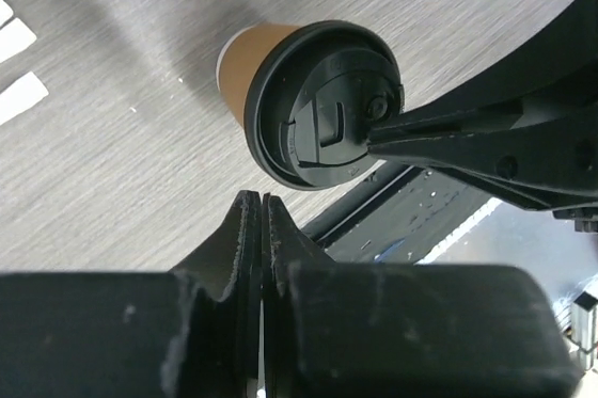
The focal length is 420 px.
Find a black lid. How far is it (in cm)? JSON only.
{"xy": [328, 82], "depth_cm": 19.0}
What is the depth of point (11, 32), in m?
0.215
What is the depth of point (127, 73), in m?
0.252
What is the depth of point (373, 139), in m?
0.206
